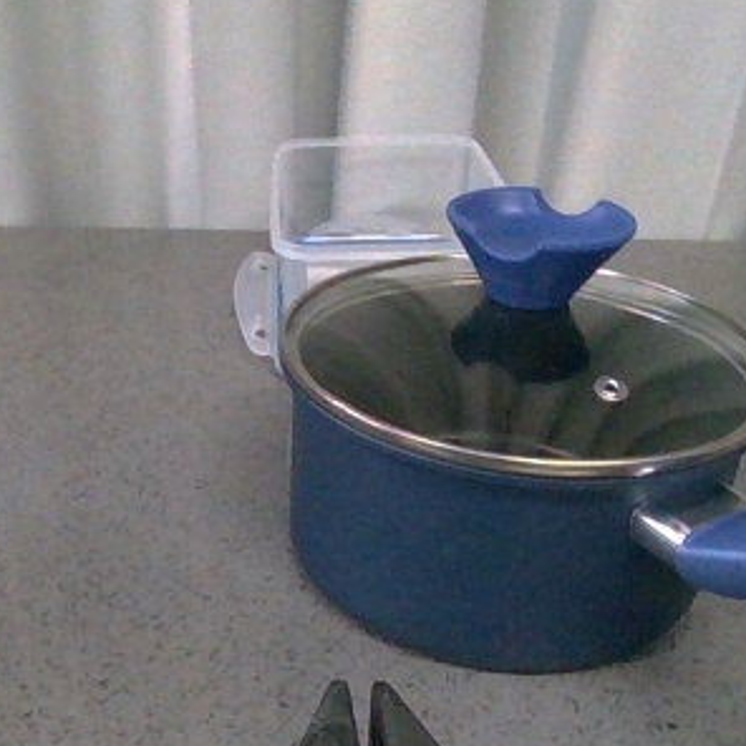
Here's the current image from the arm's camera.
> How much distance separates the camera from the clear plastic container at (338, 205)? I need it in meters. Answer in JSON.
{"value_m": 0.730}
